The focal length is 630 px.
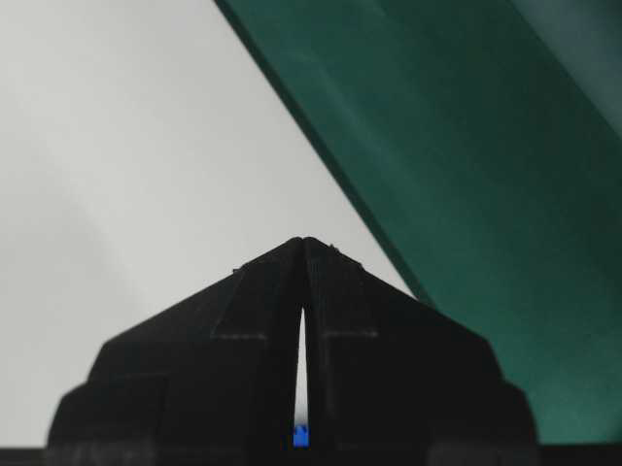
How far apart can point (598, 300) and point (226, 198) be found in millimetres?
213

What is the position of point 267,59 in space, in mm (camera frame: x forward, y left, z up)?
(377, 23, 109)

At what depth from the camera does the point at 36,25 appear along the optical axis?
0.36 metres

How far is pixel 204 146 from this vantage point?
35.4 centimetres

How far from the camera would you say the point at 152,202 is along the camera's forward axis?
1.129 ft

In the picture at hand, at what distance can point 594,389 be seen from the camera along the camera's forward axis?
0.34m

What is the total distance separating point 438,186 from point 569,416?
14.2 cm

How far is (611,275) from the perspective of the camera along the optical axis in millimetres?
354

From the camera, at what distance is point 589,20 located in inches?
14.96

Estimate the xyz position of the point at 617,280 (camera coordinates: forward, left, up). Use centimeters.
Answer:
(35.4, -17.4, -2.1)

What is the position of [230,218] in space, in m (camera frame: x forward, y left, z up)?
(0.345, 0.042, 0.013)

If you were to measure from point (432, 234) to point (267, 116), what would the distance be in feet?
0.38

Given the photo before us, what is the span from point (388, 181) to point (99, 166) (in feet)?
0.53

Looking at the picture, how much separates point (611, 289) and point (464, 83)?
14.5cm

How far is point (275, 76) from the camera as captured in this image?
37.6 cm

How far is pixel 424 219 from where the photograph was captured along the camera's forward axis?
355 mm

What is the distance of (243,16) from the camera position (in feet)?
1.25

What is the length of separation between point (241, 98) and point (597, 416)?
0.26 meters
